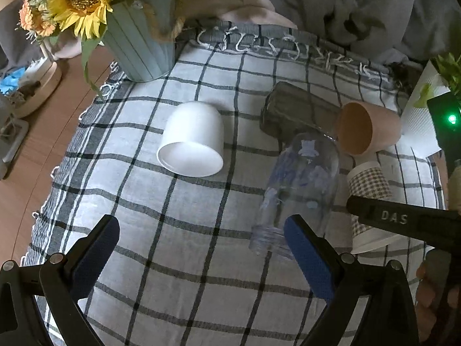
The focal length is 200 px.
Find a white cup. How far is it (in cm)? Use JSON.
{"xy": [192, 141], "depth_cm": 17.9}
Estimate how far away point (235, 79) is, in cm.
30.6
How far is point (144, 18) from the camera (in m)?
0.205
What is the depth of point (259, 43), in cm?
33.3
